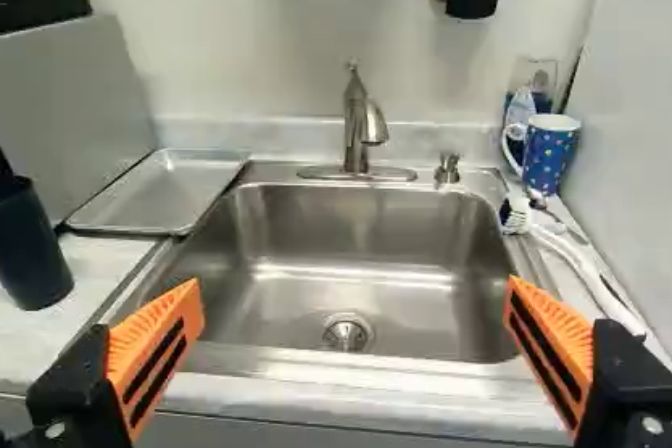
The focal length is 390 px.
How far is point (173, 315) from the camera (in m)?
0.154
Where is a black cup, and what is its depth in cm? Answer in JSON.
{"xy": [4, 218], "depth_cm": 45.1}
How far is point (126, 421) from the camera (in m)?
0.122
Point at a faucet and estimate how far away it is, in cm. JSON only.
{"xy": [365, 129], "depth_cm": 75.1}
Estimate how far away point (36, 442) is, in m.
0.100
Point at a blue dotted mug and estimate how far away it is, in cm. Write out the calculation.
Pixel: (551, 137)
Edge pixels: (539, 189), (557, 115)
Size in the image = sqrt((557 - 539)^2 + (189 - 115)^2) = 76 px
True size: about 13.7 cm
Distance = focal length * true size / size in the image = 390 * 13.7 / 76 = 70.3 cm
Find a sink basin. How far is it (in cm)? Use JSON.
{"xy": [326, 266], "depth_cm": 86.9}
